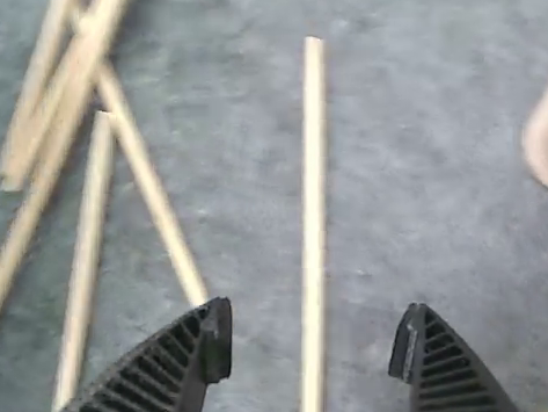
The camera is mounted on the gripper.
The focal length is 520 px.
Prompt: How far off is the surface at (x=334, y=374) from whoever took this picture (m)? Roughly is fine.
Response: Looks like 0.20 m.

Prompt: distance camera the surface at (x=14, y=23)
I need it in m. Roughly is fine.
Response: 0.23 m, roughly.

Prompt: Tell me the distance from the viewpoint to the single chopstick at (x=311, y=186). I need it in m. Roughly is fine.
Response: The depth is 0.21 m.

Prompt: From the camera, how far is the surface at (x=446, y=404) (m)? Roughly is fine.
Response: Roughly 0.09 m.

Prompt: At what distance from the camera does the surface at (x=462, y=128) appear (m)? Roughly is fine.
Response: 0.22 m or so.

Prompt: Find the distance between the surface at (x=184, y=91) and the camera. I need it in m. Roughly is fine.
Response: It's about 0.22 m away.

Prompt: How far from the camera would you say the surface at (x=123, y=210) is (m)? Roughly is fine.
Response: Its depth is about 0.21 m.

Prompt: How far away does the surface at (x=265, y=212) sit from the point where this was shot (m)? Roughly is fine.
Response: Maybe 0.21 m.

